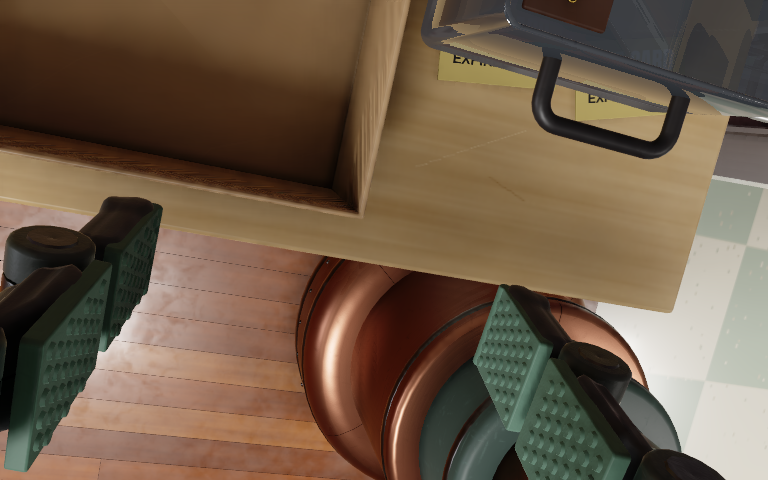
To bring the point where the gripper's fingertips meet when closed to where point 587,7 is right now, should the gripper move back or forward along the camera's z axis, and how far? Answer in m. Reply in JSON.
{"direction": "forward", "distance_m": 0.283}

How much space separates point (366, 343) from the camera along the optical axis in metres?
1.075

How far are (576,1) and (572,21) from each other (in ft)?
0.041

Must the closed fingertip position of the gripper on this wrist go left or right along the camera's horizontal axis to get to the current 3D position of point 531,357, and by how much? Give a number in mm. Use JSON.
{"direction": "right", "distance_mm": 47}

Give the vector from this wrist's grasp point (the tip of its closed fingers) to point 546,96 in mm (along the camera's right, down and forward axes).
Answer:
(97, -92, 194)

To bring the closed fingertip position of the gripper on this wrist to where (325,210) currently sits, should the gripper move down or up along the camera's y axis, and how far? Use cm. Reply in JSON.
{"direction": "up", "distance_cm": 3.3}

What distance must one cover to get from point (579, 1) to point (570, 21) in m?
0.013

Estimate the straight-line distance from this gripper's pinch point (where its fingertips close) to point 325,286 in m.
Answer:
0.994

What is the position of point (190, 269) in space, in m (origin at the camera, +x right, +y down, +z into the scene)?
(-0.344, 0.052, 1.249)

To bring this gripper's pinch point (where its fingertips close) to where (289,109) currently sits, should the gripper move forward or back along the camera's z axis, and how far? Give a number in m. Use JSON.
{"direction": "forward", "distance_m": 0.276}

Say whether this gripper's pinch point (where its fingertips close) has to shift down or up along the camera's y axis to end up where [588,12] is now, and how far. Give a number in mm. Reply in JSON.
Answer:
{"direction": "up", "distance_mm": 165}

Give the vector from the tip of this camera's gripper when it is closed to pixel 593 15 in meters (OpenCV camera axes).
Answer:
(0.149, -0.163, 0.285)

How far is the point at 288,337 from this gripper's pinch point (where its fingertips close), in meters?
1.169

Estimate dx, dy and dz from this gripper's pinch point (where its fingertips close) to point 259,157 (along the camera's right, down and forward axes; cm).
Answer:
(-6.6, -7.0, 27.8)

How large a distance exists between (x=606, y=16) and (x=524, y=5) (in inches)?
2.26

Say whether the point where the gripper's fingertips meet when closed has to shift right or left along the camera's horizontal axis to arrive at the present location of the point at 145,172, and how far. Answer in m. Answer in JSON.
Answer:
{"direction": "left", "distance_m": 0.104}

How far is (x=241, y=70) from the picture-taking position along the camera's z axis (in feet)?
1.423

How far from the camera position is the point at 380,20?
40.2 centimetres

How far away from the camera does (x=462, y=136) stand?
47.7cm

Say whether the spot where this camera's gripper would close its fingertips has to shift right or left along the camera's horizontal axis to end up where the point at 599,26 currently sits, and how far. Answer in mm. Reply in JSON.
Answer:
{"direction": "right", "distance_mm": 154}
